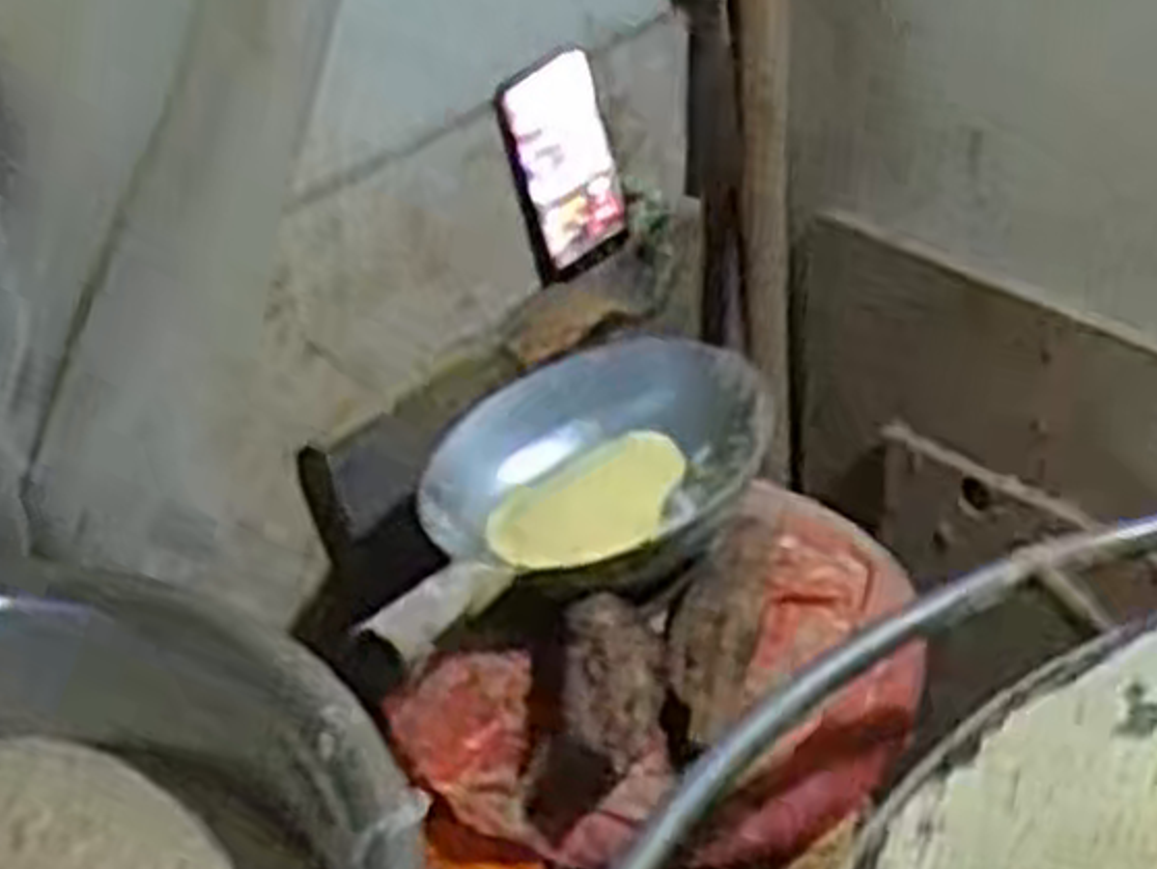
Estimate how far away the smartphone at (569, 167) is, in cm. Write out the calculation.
Opposite edges: (538, 62), (592, 267)
Physical size across the line of sight ≈ 15.8 cm
Apparent size = √((592 − 538)² + (267 − 62)²) = 212 px
Focal length ≈ 1590 px
Depth = focal length × physical size / apparent size = 1590 × 15.8 / 212 = 118.5 cm
